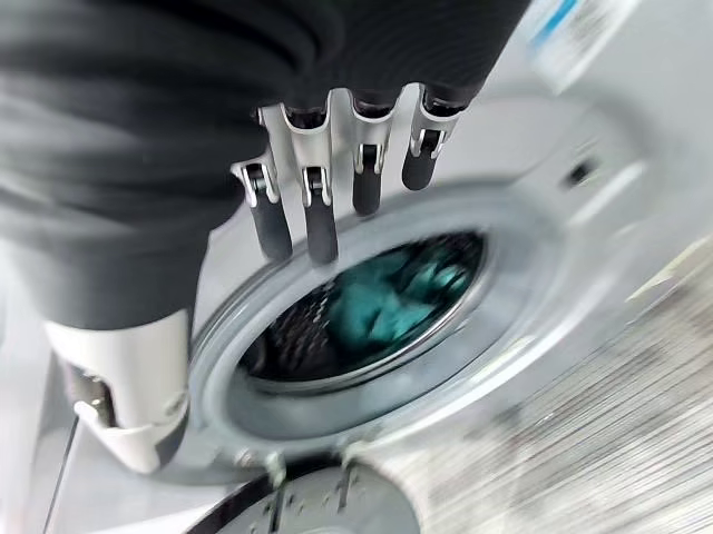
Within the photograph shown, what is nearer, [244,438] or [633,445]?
[244,438]

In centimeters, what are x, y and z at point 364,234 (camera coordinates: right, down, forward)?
(1.7, -3.5, 24.6)

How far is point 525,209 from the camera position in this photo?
0.274 metres

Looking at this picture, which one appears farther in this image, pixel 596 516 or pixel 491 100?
pixel 596 516

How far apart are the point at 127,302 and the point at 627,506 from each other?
2.216 feet

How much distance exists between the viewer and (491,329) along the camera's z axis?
41.3 cm

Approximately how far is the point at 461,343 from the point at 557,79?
0.988 feet

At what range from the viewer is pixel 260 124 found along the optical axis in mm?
73

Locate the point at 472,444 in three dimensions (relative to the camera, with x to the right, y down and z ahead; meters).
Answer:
(0.257, 0.312, 0.684)

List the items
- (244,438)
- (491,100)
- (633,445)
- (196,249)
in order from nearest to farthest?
(196,249) < (491,100) < (244,438) < (633,445)

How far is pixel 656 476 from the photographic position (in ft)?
1.523

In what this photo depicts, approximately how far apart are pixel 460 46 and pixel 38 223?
86 millimetres

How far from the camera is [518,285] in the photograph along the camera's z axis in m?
0.362

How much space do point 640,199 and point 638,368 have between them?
31.6cm

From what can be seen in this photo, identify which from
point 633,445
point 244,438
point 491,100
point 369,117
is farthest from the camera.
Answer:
point 633,445

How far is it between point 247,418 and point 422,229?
268 millimetres

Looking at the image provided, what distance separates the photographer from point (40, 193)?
5.8 centimetres

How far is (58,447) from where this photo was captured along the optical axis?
0.270 meters

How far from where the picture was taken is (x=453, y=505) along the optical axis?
69.6 centimetres

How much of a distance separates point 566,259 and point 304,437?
13.41 inches

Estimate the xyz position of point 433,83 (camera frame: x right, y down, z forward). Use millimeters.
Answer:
(23, -49, 86)

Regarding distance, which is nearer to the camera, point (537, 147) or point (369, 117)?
point (369, 117)

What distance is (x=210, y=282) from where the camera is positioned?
0.763 feet
